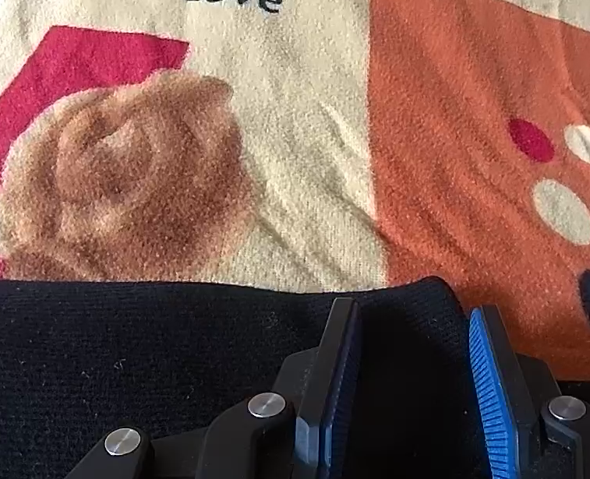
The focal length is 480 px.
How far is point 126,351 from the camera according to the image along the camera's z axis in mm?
110

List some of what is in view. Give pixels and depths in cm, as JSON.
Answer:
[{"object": "patchwork blanket", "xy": [418, 47], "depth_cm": 24.3}]

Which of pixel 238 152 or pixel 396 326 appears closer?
pixel 396 326

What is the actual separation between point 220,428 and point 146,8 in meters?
0.233

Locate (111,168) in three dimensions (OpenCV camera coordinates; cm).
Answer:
(-7.1, -2.5, 17.2)

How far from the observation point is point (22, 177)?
0.165 meters

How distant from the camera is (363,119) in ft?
0.684

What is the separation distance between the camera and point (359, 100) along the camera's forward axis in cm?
21.6

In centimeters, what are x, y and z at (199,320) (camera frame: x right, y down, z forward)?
(-2.4, 2.0, 11.9)

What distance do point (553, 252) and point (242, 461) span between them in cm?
15.3

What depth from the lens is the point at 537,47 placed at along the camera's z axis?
26.0 cm

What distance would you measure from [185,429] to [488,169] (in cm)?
16.5

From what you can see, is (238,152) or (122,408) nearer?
(122,408)

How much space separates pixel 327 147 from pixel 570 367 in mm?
126

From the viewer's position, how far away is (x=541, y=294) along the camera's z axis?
15.7cm

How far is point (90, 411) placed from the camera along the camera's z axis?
100mm

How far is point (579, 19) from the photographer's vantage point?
27.3cm

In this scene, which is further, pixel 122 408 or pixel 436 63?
pixel 436 63
